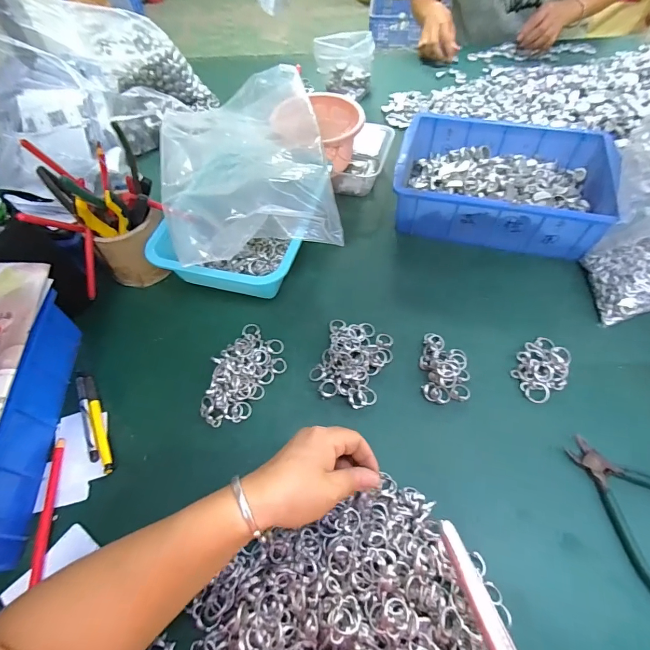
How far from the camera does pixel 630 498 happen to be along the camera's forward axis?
0.352 m

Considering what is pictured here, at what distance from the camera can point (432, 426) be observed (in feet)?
1.358

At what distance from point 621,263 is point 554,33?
667 millimetres

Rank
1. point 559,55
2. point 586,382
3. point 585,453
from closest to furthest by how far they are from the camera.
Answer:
1. point 585,453
2. point 586,382
3. point 559,55

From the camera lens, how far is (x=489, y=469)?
0.385 meters

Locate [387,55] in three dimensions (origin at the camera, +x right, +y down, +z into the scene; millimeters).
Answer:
(148, -639, 885)

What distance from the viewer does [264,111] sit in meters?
0.558

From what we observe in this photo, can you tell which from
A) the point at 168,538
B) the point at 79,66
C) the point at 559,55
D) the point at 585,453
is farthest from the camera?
the point at 559,55

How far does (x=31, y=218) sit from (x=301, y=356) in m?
0.328

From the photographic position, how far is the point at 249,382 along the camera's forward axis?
1.424 ft

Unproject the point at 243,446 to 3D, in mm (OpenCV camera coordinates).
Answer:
(-90, 134, 411)

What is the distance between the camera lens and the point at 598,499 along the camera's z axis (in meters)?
0.354

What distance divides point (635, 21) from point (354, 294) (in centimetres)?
257.0

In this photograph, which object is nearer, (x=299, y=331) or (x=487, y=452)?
(x=487, y=452)

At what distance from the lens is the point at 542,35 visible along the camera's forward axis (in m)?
0.806

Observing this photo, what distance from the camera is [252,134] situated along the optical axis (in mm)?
547

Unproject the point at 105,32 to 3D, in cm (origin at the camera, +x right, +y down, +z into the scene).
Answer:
(-41.1, -54.5, 70.0)

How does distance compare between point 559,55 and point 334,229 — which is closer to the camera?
point 334,229

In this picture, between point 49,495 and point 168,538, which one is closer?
point 168,538

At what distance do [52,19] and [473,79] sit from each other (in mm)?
753

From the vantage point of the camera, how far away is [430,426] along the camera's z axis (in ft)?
1.358

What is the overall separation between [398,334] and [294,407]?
0.532ft

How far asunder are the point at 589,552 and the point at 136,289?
600mm
